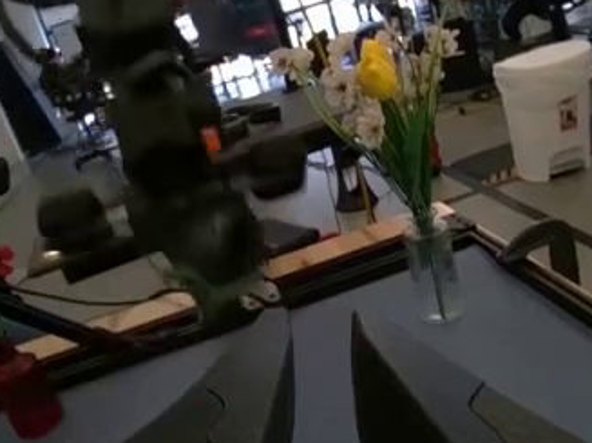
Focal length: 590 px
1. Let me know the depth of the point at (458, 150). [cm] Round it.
388 cm.
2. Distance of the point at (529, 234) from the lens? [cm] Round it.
74 cm.
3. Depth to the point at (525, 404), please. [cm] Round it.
54 cm.
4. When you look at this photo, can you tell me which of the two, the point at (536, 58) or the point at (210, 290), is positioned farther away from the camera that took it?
The point at (536, 58).
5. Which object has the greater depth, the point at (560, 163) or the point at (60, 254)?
The point at (560, 163).
